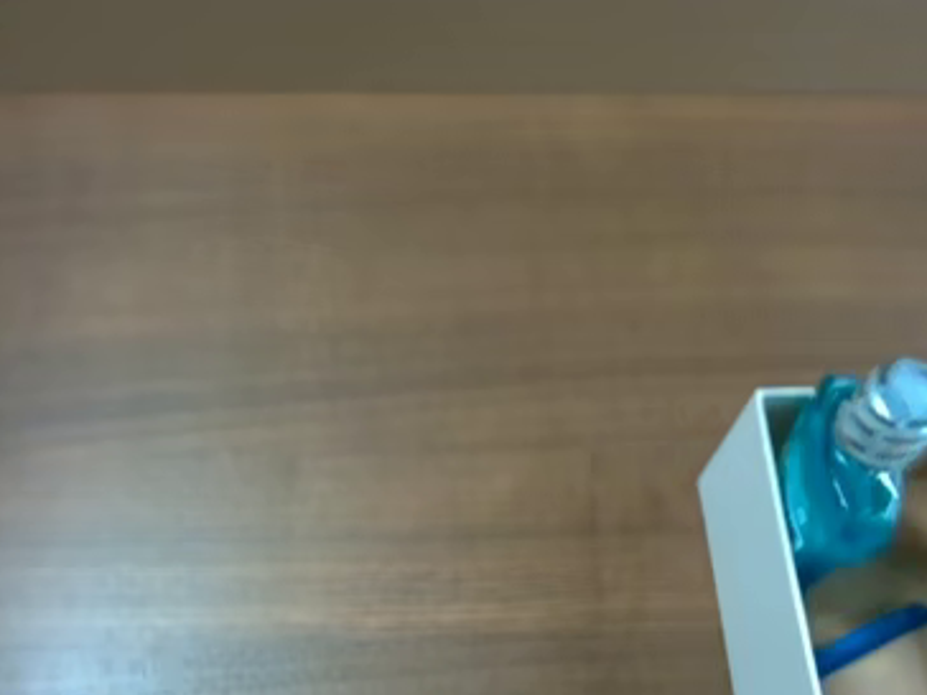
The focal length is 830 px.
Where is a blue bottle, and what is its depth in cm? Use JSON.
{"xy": [874, 421], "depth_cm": 28.5}
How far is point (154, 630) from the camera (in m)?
0.408
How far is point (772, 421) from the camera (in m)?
0.372
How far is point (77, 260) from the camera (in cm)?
49.9
